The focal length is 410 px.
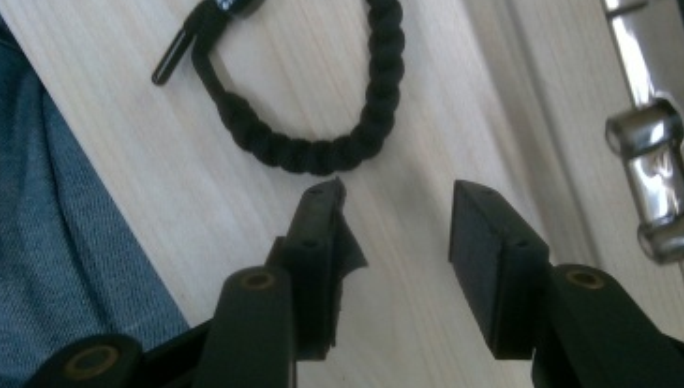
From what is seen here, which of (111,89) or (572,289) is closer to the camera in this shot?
(572,289)

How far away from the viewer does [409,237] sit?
0.137 meters

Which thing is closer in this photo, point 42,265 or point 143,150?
point 143,150

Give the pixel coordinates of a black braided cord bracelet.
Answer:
(328, 102)

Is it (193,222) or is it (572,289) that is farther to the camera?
(193,222)

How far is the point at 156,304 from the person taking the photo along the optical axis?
18.9cm

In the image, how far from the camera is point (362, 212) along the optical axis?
0.135m

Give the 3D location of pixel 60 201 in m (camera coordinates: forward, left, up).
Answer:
(0.183, 0.123, -0.003)

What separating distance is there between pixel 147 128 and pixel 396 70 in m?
0.081

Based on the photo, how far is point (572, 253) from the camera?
13.4 centimetres

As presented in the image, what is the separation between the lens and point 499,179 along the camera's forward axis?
0.423 ft

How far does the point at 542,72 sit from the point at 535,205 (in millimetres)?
42

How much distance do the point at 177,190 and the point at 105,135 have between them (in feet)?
0.091

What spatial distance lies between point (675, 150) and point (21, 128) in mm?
242

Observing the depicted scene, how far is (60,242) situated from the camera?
182 millimetres

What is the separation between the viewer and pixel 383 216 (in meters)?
0.135

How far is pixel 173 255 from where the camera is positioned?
0.144m

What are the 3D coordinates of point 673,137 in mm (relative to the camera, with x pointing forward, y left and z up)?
(73, -62, 11)
